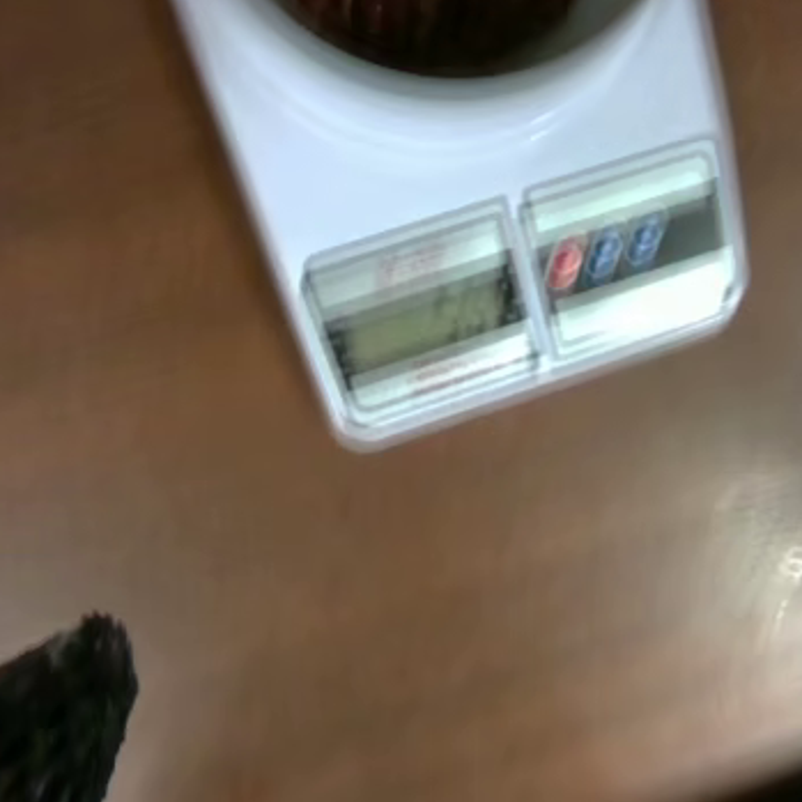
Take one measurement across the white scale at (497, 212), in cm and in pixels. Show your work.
Real span: about 15.6 cm
Edge pixels: (260, 227), (719, 70)
Span in pixels = sqrt((719 - 260)^2 + (227 - 70)^2) = 485 px
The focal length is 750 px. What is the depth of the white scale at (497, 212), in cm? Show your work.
Distance = focal length * real span / span in pixels = 750 * 15.6 / 485 = 24.1 cm
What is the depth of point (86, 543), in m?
0.266
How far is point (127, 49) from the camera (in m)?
0.233
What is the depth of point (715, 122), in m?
0.246
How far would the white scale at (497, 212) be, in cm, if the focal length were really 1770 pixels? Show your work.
Distance = focal length * real span / span in pixels = 1770 * 15.6 / 485 = 56.9 cm
